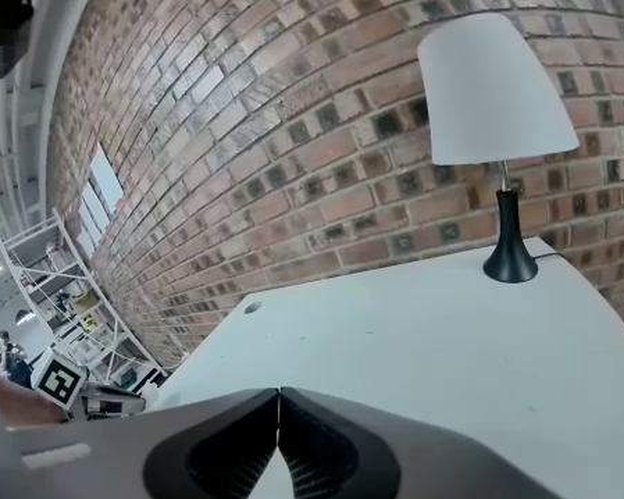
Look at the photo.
Taking depth into account, the surface at x=375, y=107 and the surface at x=307, y=142 are 6.0 in apart.
Taking depth into account, the surface at x=312, y=221 and the surface at x=132, y=249 are 38.4 in apart.
Taking depth into account, the surface at x=199, y=299 and the surface at x=88, y=355 are 67.4 in apart.
The distance between the lens and the surface at x=375, y=107 is 14.9 in.
As far as I can tell, the surface at x=312, y=221 is 20.2 in from the camera.
From the viewpoint of this photo, the surface at x=171, y=328 is 41.5 in away.
